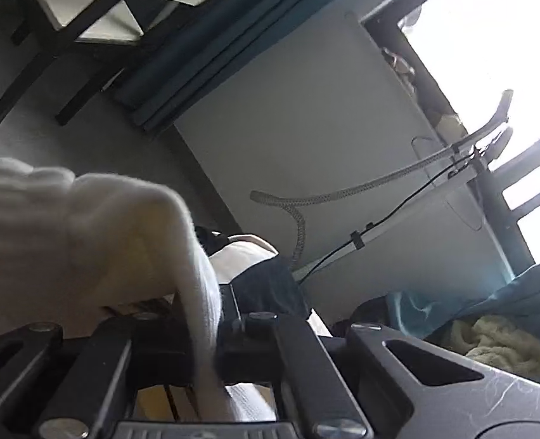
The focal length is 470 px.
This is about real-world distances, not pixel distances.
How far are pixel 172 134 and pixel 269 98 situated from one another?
17.73 inches

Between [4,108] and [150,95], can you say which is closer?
[4,108]

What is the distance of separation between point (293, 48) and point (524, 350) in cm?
139.7

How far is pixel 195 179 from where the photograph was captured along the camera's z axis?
6.295 ft

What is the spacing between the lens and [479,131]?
4.385 ft

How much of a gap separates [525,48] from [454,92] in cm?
35.8

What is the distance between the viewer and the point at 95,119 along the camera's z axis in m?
1.594

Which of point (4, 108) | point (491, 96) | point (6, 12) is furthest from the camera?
point (491, 96)

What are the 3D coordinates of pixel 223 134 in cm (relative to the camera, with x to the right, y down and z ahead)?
(-18.3, -33.9, 185.0)

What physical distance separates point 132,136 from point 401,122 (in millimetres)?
1020

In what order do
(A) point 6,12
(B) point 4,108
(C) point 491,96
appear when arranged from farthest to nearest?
1. (C) point 491,96
2. (A) point 6,12
3. (B) point 4,108

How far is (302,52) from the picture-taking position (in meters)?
1.689

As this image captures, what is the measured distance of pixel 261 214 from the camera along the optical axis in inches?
73.78

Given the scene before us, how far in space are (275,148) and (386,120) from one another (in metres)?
0.440

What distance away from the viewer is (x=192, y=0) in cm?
115.5

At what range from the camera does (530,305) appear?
5.009 feet

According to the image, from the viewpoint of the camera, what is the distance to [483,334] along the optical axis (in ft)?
4.898

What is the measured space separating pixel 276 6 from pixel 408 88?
0.566 metres

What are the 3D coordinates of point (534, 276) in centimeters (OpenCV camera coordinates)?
(97.1, 22.1, 152.1)

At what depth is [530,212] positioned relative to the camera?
1.689 metres

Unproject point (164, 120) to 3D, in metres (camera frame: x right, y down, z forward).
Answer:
(-0.414, -0.389, 1.800)

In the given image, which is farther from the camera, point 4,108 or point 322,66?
point 322,66
